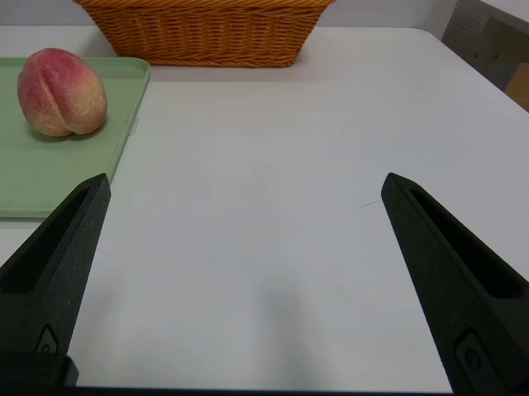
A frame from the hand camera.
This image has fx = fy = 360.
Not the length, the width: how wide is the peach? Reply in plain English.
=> 7.0 cm or so.
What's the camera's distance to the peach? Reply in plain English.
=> I'd estimate 28.7 cm.
